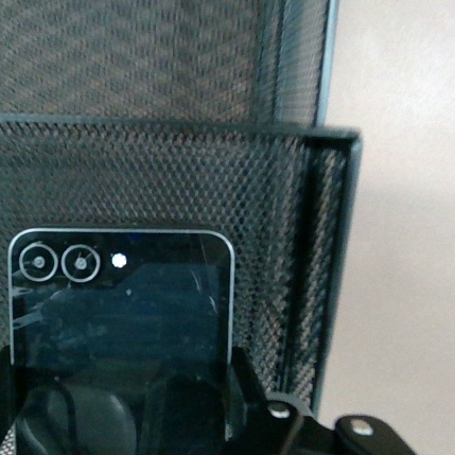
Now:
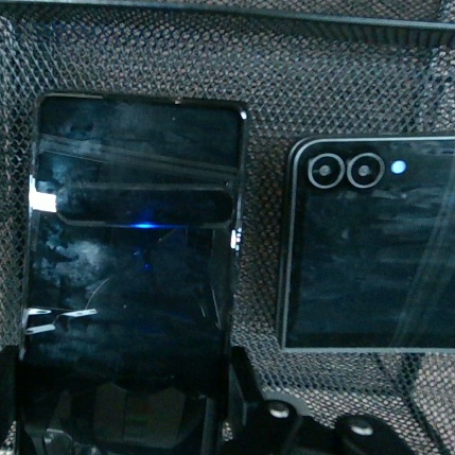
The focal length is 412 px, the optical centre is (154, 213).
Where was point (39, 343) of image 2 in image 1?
moved
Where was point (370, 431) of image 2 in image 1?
on the gripper
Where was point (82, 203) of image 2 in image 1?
out of view
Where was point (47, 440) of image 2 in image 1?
out of view
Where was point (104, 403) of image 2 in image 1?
out of view
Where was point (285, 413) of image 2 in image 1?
on the gripper
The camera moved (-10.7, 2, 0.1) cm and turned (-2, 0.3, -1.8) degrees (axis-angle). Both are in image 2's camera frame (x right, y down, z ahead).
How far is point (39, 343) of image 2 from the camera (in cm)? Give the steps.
In image 1: it moved, so can't triangulate
Estimated depth ~ 13.8 cm
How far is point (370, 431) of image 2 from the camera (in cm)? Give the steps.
In image 1: it moves with the camera, so can't triangulate
Estimated depth ~ 9.9 cm
